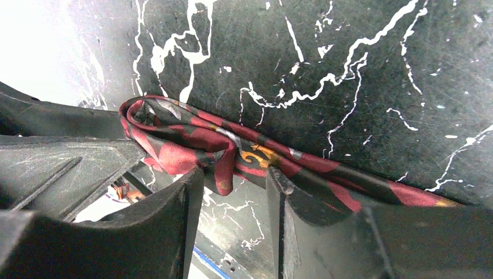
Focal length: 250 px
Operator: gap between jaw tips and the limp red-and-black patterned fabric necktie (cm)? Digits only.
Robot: 3.6
